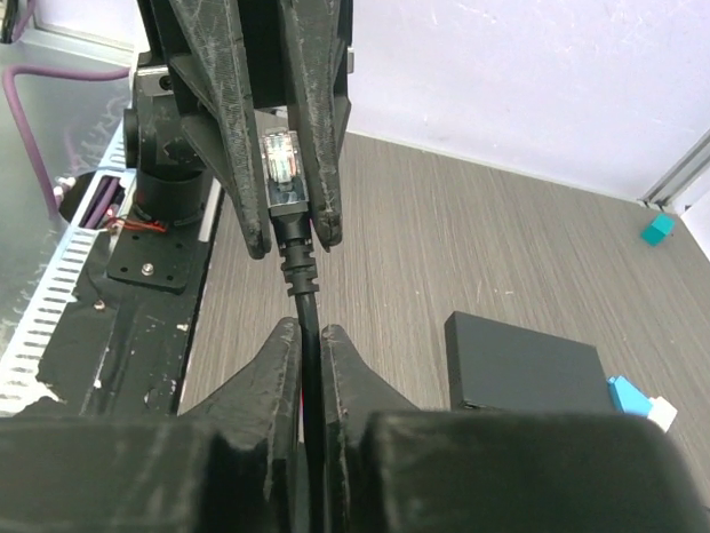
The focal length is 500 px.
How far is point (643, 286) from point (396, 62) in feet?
1.464

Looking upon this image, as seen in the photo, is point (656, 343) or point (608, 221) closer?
point (656, 343)

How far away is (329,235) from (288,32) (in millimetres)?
52

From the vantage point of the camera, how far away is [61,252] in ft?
1.372

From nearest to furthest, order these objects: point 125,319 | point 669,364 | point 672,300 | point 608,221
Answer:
point 125,319, point 669,364, point 672,300, point 608,221

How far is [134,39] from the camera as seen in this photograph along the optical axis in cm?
64.9

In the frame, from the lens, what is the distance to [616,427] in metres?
0.036

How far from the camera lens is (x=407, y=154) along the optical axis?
0.700 meters

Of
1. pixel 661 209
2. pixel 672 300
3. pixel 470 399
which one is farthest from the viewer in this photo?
pixel 661 209

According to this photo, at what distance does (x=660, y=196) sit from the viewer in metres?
0.879

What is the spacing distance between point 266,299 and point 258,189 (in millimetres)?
349

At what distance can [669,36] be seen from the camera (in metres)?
0.692

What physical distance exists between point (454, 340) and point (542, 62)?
45.5cm

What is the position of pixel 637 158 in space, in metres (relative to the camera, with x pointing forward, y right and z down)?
(0.840, 0.460, -0.176)

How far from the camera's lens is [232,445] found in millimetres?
41

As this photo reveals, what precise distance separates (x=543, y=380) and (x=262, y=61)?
407 millimetres

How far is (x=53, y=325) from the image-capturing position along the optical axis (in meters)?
0.373

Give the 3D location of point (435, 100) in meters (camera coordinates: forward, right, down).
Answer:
(0.745, 0.117, -0.246)

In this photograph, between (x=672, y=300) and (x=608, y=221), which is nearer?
(x=672, y=300)

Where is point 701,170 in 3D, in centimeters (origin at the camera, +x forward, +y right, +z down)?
(82.8, 55.3, -15.2)

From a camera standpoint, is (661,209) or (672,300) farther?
(661,209)

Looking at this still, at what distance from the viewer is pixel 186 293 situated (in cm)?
43.5

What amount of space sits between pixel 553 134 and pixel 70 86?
69.1 centimetres
